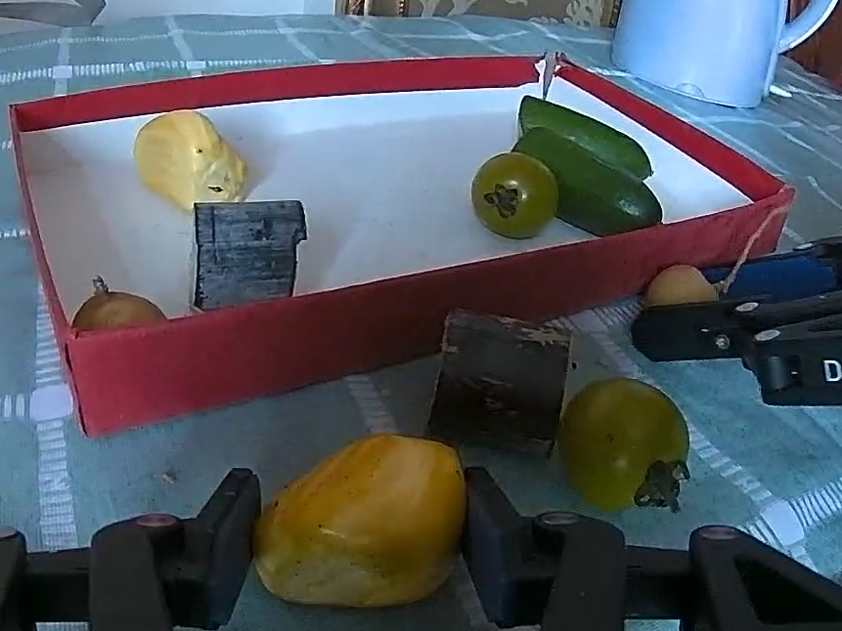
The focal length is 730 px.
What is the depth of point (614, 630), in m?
0.071
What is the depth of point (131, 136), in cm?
32.4
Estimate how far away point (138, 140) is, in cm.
29.0
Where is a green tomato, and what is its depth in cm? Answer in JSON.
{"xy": [621, 441], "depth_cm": 16.6}
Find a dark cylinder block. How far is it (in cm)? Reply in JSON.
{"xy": [500, 381], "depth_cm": 18.1}
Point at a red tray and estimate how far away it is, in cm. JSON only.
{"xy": [208, 367], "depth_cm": 18.6}
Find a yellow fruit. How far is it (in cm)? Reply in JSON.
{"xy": [362, 521], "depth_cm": 13.0}
